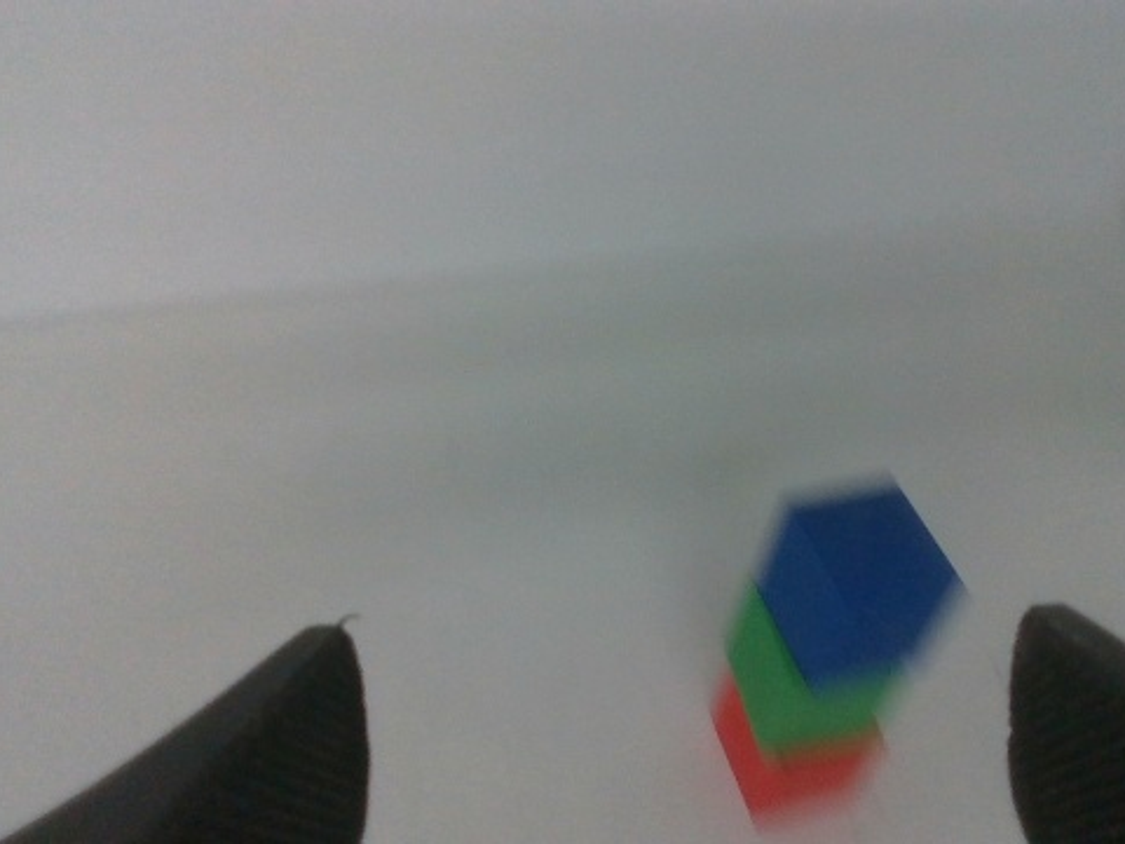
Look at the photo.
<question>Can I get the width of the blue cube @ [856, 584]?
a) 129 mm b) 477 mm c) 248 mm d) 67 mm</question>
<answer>d</answer>
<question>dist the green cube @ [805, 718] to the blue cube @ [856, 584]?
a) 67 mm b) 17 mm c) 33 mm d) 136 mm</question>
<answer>a</answer>
